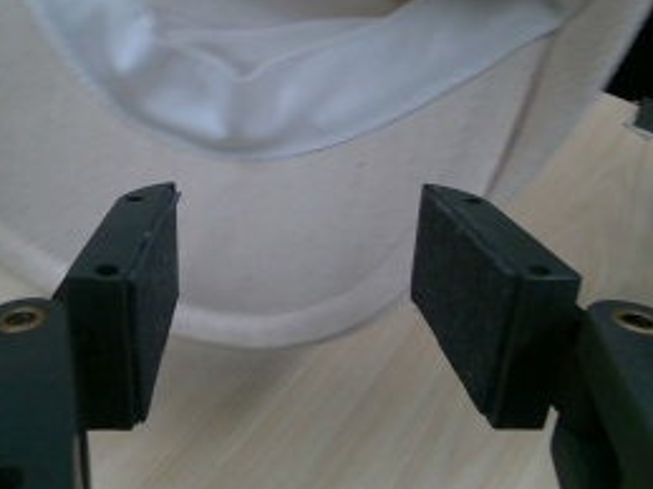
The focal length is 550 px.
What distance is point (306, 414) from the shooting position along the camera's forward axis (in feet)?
0.755

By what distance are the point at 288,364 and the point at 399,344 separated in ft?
0.177

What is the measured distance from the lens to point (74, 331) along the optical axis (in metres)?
0.075

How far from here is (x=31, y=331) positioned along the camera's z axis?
6.6 cm

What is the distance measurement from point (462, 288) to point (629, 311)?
0.024m

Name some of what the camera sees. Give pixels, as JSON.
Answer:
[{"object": "curved brim", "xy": [258, 268]}]

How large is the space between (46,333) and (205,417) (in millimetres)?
166

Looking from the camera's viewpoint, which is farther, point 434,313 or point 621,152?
point 621,152

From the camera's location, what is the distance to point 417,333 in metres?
0.268

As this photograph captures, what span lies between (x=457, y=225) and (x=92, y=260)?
0.199 feet

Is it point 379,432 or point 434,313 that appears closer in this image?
point 434,313

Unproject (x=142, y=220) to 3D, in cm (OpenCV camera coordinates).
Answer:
(-3.2, -0.4, 9.1)

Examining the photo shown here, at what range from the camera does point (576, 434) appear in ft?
0.257

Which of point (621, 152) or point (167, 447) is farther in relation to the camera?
point (621, 152)

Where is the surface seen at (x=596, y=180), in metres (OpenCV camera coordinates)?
(0.174, -0.042, 0.377)

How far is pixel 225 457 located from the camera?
21.1 centimetres

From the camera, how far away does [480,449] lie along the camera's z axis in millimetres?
235

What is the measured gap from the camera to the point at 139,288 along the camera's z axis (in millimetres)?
76
